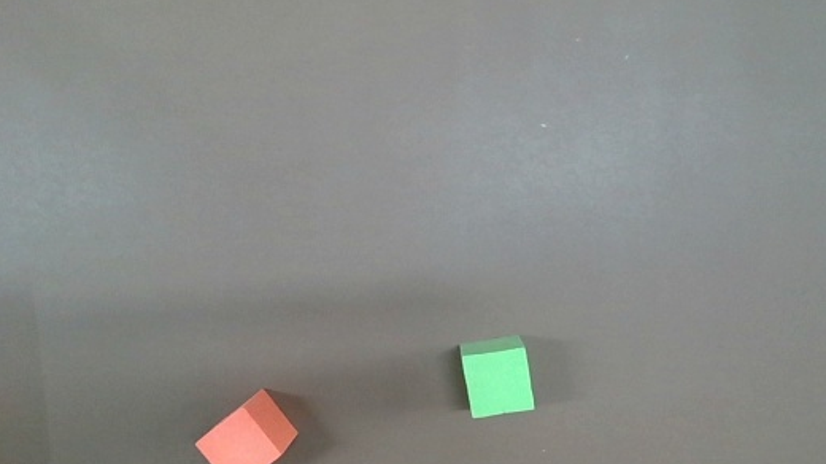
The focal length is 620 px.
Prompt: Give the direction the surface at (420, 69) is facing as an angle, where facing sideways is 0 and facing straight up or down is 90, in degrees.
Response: roughly 90 deg

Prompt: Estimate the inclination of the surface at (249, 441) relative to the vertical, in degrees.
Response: roughly 88 deg

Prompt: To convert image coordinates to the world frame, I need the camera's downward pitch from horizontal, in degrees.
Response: roughly 85 deg

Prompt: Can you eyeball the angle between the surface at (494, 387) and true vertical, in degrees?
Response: roughly 90 deg

